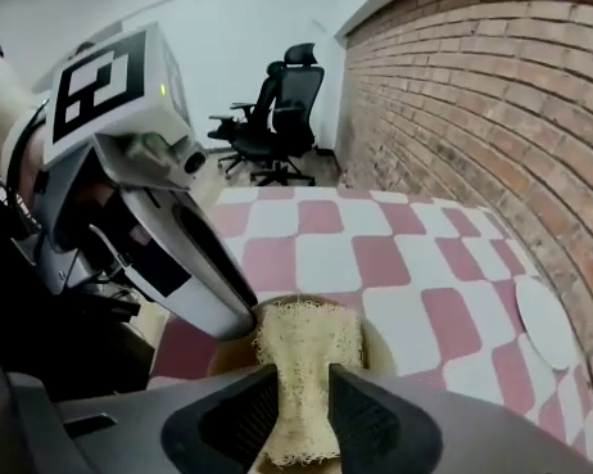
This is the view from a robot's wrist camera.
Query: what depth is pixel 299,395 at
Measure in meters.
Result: 0.092 meters
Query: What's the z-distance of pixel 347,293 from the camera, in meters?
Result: 0.197 meters
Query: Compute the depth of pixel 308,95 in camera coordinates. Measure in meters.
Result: 1.393 meters
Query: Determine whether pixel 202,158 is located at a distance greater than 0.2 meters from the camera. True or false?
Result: false
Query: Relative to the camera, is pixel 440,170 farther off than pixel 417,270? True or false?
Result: true
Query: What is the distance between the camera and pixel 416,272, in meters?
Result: 0.217 meters
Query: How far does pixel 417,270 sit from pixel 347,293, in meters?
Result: 0.105 meters
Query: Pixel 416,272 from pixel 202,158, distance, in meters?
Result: 0.256 meters
